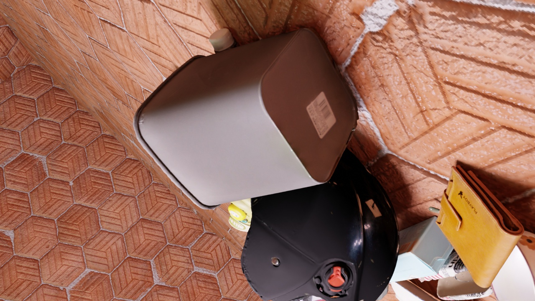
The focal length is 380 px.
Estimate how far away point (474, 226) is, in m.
0.459
